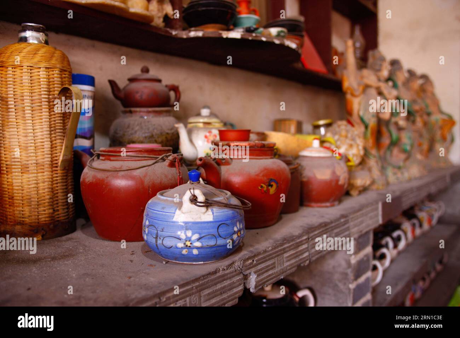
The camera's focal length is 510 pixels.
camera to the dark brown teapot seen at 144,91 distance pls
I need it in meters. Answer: 1.030 m
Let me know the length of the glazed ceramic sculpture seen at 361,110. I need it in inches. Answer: 17.1 in
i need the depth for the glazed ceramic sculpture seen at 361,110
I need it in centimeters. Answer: 147.4 cm
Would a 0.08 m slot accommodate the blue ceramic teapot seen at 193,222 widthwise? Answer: No
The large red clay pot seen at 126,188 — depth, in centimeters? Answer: 83.5 cm
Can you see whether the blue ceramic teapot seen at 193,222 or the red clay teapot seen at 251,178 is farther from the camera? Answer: The red clay teapot
